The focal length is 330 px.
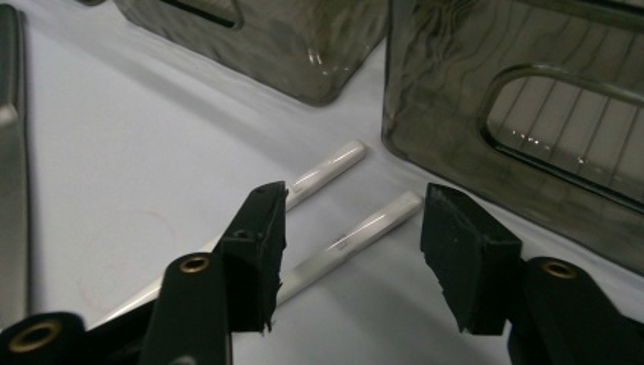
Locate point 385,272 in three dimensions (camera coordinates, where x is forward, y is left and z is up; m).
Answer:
(0.113, -0.022, -0.031)

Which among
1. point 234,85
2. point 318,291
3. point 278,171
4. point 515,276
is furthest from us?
point 234,85

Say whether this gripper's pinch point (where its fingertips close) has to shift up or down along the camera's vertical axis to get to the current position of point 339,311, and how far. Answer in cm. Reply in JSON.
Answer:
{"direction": "down", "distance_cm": 3.4}

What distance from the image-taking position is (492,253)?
0.214 ft

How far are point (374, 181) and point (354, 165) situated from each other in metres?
0.01

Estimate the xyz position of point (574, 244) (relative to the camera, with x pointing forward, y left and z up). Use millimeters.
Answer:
(110, -86, -20)

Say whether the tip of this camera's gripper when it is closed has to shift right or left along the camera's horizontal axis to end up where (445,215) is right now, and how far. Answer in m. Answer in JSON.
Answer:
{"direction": "right", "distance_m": 0.023}

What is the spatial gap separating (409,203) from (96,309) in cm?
12.1

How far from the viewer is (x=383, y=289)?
0.11 metres

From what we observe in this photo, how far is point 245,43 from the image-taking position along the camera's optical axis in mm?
138

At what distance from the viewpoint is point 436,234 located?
0.286ft

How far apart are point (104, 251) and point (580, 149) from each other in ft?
0.62

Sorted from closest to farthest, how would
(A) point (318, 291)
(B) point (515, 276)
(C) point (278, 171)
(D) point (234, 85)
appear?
(B) point (515, 276) → (A) point (318, 291) → (C) point (278, 171) → (D) point (234, 85)

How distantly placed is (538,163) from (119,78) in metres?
0.19

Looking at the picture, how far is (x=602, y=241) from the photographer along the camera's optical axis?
10.2 centimetres

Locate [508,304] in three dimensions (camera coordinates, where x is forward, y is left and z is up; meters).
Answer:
(0.068, -0.039, -0.025)

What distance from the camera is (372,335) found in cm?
10.5

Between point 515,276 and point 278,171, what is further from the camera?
point 278,171

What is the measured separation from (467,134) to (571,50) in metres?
0.04

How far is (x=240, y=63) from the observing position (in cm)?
15.4

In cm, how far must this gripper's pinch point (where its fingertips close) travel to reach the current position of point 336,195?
1.7

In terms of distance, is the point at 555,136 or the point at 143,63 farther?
the point at 143,63

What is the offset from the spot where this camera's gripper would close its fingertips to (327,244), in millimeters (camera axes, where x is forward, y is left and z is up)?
(8, 7, -14)

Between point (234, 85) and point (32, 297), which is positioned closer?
point (32, 297)

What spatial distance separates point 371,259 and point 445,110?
55 mm

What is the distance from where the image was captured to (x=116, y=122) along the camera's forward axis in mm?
160

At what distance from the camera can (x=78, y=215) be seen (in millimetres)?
138
